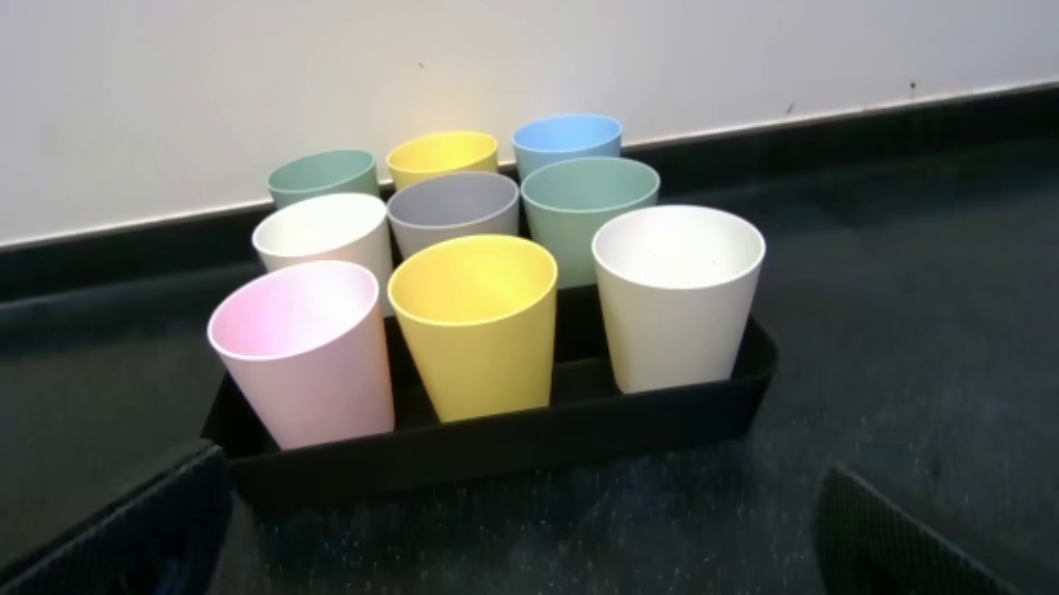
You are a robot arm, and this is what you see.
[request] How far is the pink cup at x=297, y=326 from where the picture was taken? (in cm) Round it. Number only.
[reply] 30
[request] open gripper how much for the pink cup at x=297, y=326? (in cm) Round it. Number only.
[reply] 7
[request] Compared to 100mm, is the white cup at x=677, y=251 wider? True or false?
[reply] false
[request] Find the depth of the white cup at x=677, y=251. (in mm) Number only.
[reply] 301
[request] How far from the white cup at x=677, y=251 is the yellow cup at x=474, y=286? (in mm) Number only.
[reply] 101
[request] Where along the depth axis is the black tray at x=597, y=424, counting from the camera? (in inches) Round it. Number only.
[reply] 11
